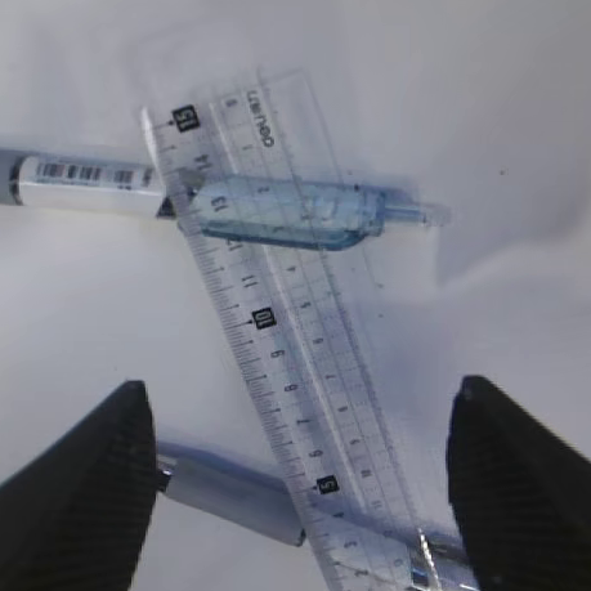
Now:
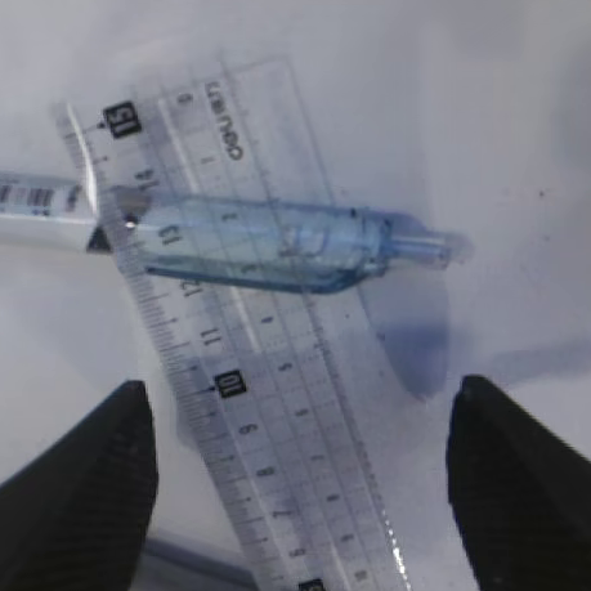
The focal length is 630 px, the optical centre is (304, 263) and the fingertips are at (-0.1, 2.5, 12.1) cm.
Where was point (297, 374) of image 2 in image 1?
[315, 311]
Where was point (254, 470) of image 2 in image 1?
[282, 387]
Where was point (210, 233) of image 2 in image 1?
[249, 202]
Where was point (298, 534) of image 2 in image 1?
[316, 439]
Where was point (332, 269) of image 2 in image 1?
[341, 230]
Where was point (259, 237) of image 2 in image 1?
[286, 205]
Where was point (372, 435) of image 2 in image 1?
[373, 361]
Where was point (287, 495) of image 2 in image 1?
[307, 406]
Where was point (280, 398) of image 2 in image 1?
[301, 329]
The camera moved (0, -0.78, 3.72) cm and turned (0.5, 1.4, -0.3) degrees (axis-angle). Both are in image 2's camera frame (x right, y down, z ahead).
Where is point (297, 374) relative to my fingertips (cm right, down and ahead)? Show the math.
Same point in image 1: (315, 311)
Lens distortion: small
With the camera's turn undone = (315, 311) rotated by (-0.5, -1.4, 0.3) degrees = (299, 317)
Parallax in y = 317 − 374 = -57 px
Pixels from centre = 317 − 263 = 54 px
Depth = (focal length × move down − pixels from centre × move ahead) / parallax = (630 × (-0.78) − 54 × 3.72) / (-57) = (-491.4 − 200.88) / (-57) = -692.28 / (-57) = 12.1 cm
Right of the camera = (x − centre x) × depth / focal length = (297 − 304) × 12.1 / 630 = -0.1 cm
Down from the camera = (y − centre y) × depth / focal length = (374 − 263) × 12.1 / 630 = 2.1 cm
From the fingertips = (right, down, depth) − fingertips = (-0.1, 2.1, 12.1) − (-0.1, 2.5, 12.1) = (0.0, -0.4, 0.0) cm
Between the fingers? yes
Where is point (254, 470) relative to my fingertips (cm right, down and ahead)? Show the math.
Same point in image 1: (282, 387)
Lens distortion: small
With the camera's turn undone = (282, 387) rotated by (-0.5, -1.4, 0.3) degrees = (266, 393)
Parallax in y = 393 − 470 = -77 px
Pixels from centre = 393 − 263 = 130 px
Depth = (focal length × move down − pixels from centre × move ahead) / parallax = (630 × (-0.78) − 130 × 3.72) / (-77) = (-491.4 − 483.6) / (-77) = -975 / (-77) = 12.7 cm
Right of the camera = (x − centre x) × depth / focal length = (254 − 304) × 12.7 / 630 = -1.0 cm
Down from the camera = (y − centre y) × depth / focal length = (470 − 263) × 12.7 / 630 = 4.2 cm
From the fingertips = (right, down, depth) − fingertips = (-1.0, 4.2, 12.7) − (-0.1, 2.5, 12.1) = (-0.9, 1.7, 0.6) cm
Between the fingers? maybe
